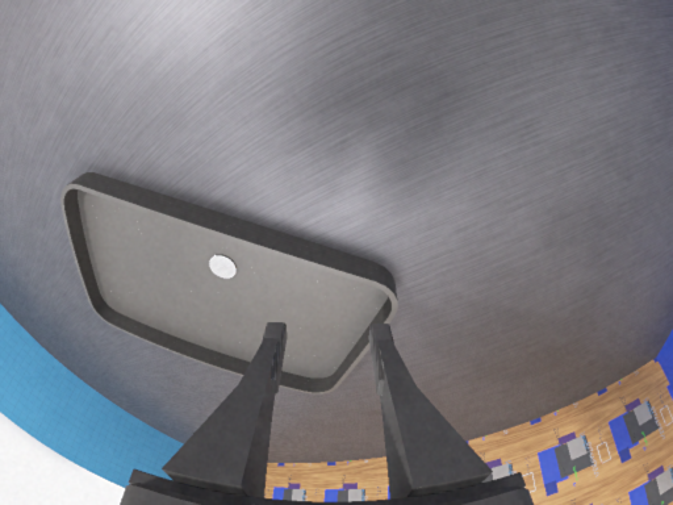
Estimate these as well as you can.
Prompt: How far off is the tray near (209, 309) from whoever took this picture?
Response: approximately 26.0 centimeters

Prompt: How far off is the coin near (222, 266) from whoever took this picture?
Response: approximately 22.2 centimeters

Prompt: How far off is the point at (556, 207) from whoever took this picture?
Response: approximately 17.7 centimeters

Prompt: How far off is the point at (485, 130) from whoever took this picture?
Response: approximately 15.3 centimeters

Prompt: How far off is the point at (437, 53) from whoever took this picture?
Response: approximately 12.9 centimeters

